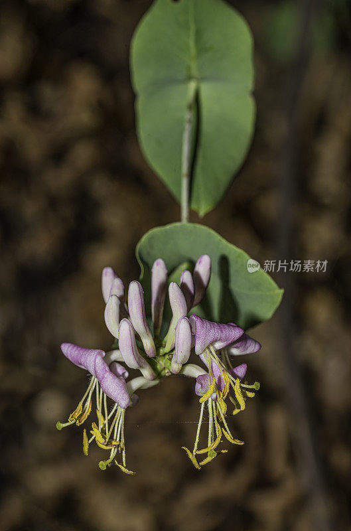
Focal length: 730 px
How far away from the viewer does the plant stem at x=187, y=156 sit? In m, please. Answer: 0.144 m
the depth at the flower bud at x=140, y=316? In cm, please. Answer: 11.4 cm
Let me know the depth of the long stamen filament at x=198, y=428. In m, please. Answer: 0.118 m
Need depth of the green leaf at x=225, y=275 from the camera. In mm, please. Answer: 125 mm
